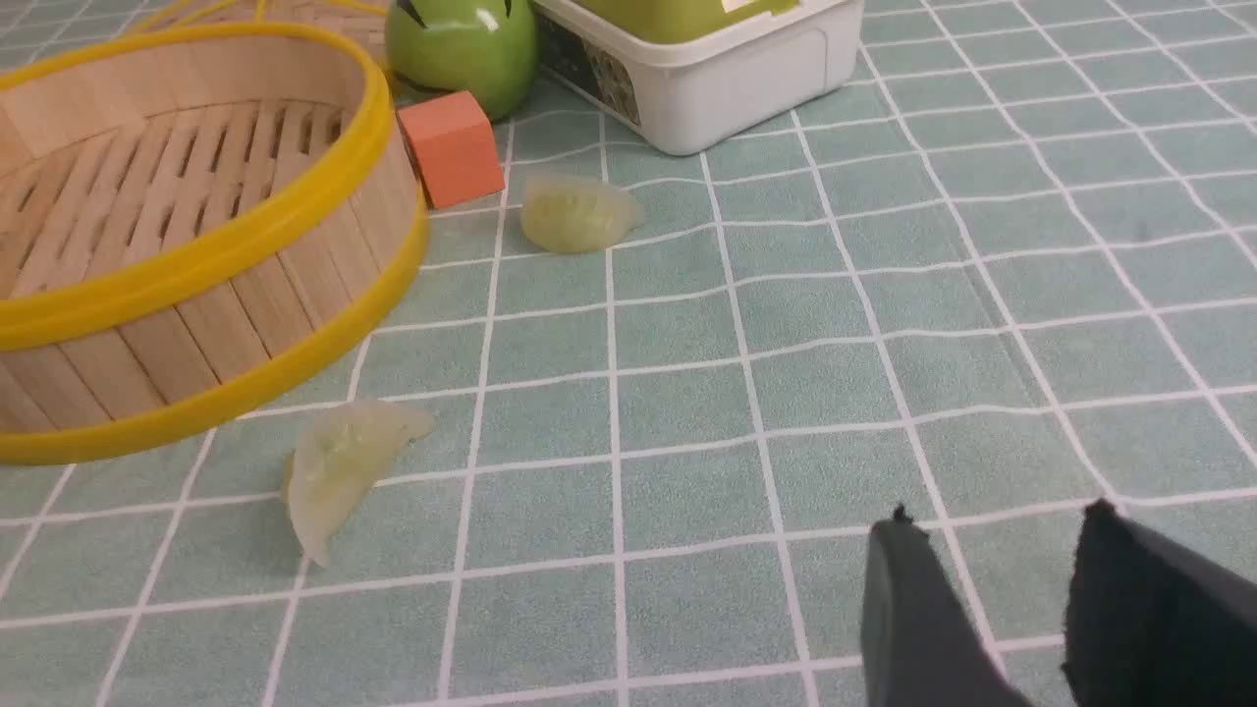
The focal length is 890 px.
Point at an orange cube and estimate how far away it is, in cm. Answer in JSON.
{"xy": [447, 126], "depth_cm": 39.6}
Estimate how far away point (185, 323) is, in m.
0.298
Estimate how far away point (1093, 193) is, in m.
0.369
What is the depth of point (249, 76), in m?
0.436
